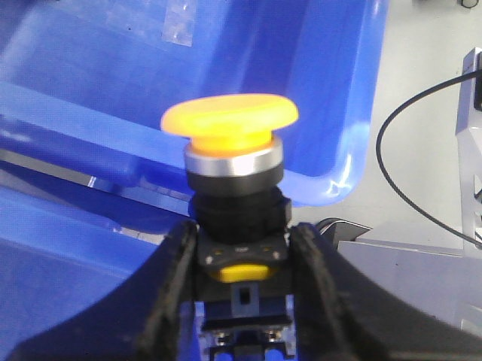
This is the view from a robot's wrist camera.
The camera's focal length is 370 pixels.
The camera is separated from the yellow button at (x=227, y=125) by 10cm.
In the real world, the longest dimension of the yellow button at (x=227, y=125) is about 4cm.
